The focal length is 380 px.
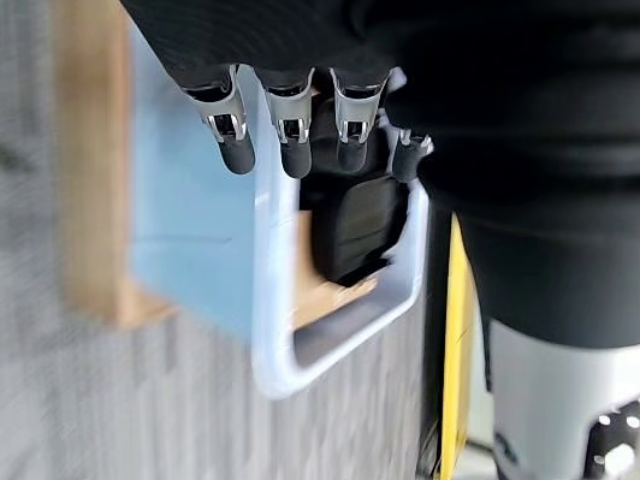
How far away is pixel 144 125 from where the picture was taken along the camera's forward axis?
458 mm

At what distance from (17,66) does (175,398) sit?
0.602 metres

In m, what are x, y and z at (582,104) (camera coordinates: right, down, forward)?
(0.032, -0.017, 0.047)

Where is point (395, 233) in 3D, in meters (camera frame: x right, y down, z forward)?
(0.107, -0.008, 0.538)

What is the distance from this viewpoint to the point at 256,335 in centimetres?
33.3

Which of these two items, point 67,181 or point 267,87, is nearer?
point 267,87

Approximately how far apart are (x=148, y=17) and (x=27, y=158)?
552 mm

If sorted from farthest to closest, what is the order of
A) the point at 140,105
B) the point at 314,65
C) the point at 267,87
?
the point at 140,105, the point at 267,87, the point at 314,65

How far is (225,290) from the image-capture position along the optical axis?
37.4 centimetres

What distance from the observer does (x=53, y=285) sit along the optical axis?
21.27 inches

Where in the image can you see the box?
(274,336)

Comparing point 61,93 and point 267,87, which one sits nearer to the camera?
point 267,87

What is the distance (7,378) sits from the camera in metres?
0.509

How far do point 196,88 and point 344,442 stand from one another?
4.719 ft

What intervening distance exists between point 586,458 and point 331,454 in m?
1.379

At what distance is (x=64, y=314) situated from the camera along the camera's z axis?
0.557 meters

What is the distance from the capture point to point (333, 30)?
74 millimetres

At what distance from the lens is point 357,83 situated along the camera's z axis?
0.429ft
